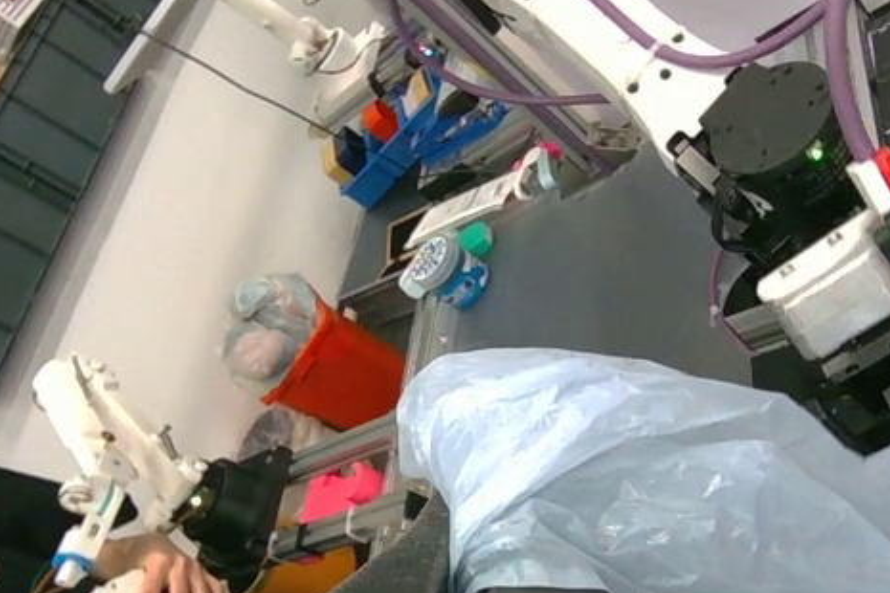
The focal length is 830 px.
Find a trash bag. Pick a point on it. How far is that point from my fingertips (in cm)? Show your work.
Where the fingertips would meet: pixel (481, 480), depth ≈ 14.9 cm
Trash bag: pixel (272, 301), depth ≈ 217.2 cm
Forward = object depth − fingertip depth = 217.2 − 14.9 = 202.3 cm
Right of the fingertips ≈ -65.5 cm
Down from the fingertips ≈ -22.8 cm
Distance = √(forward² + right² + down²) = √(202.3² + (-65.5)² + (-22.8)²) = 213.9 cm
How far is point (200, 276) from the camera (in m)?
2.474
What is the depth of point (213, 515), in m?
1.010
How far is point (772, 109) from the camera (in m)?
0.354
